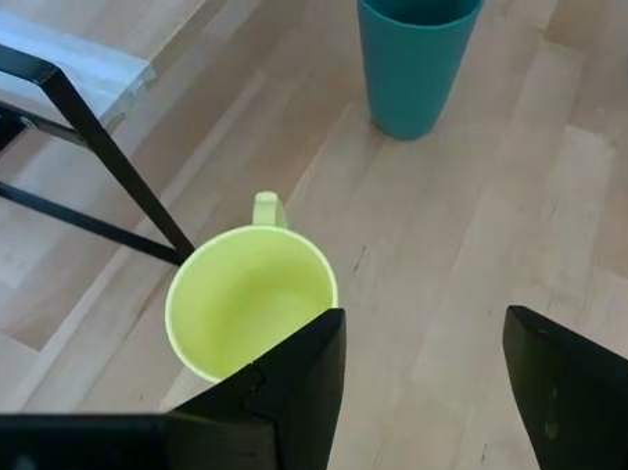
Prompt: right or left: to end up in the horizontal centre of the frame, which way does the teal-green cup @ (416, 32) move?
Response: left

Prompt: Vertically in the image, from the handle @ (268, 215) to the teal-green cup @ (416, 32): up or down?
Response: up

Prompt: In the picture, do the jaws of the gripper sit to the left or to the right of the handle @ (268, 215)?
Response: right

